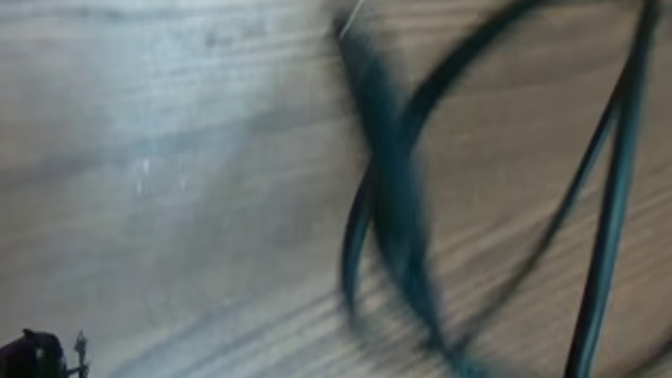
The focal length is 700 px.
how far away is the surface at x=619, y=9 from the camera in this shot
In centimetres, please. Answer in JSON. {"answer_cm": 43.3}
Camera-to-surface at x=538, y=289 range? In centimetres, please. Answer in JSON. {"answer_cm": 42.8}
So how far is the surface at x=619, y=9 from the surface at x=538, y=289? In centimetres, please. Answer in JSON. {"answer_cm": 19.0}
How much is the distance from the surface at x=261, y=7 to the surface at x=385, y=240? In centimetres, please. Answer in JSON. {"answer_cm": 14.3}
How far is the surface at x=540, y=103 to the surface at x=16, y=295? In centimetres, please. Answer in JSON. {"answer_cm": 30.0}
